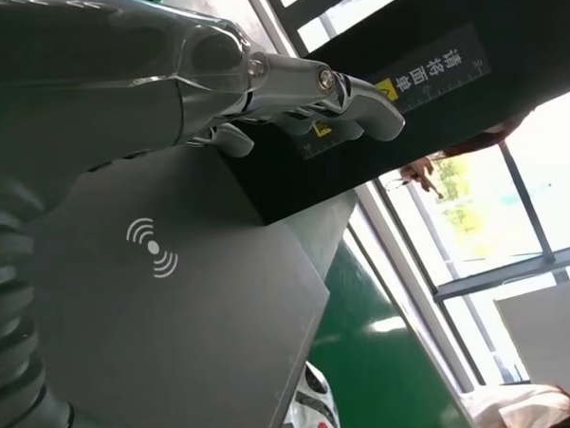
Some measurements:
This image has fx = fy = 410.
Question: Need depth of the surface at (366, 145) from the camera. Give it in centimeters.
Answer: 31.8 cm

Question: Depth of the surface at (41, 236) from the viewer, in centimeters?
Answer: 21.5 cm

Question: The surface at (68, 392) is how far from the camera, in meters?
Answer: 0.196 m

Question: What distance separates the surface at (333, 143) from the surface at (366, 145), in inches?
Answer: 1.1 in

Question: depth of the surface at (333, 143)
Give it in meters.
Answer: 0.328 m

